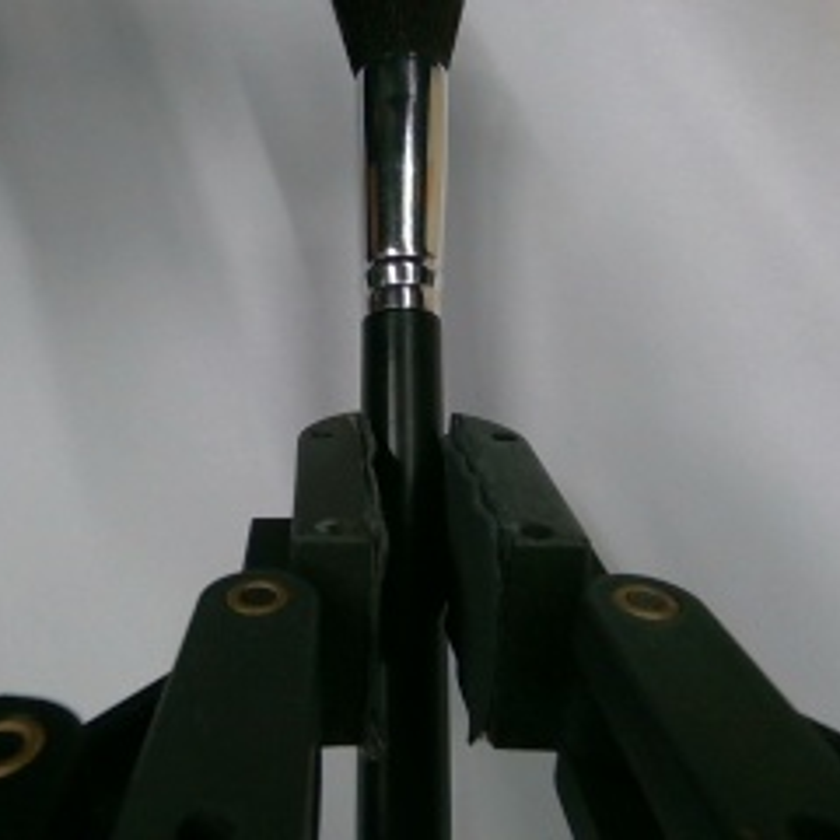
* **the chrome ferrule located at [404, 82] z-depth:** 4.0 in
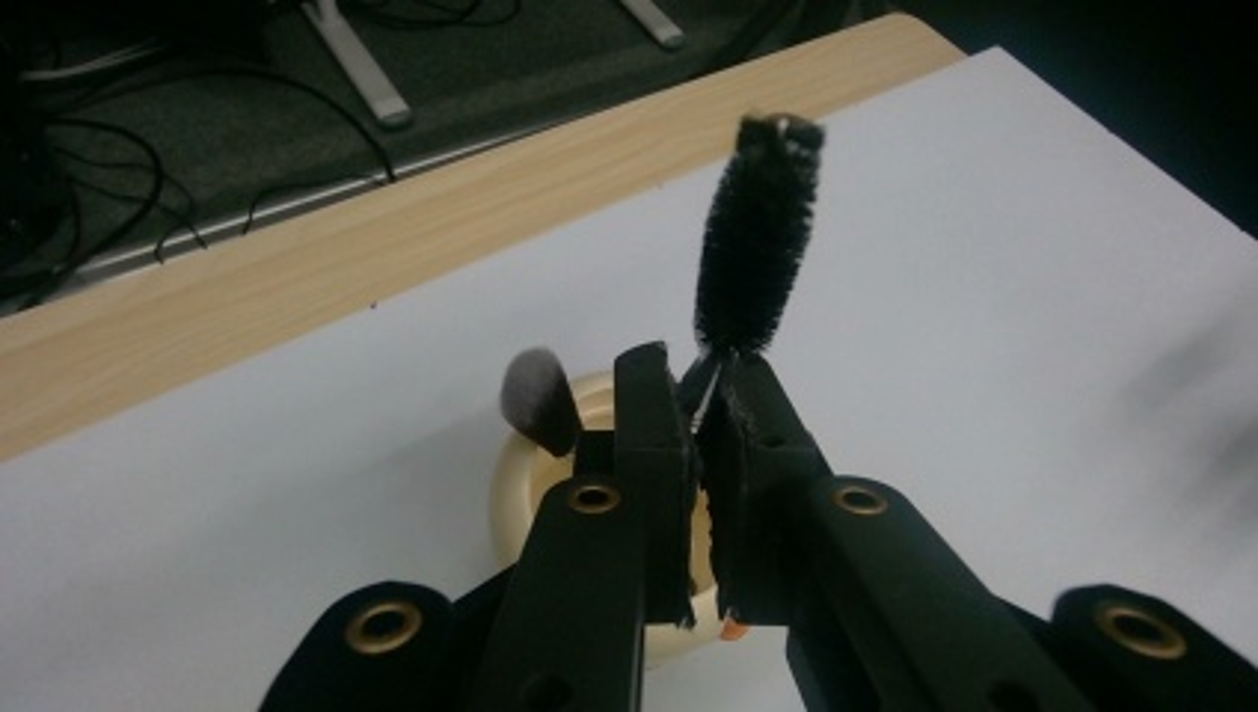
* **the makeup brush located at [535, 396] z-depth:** 7.9 in
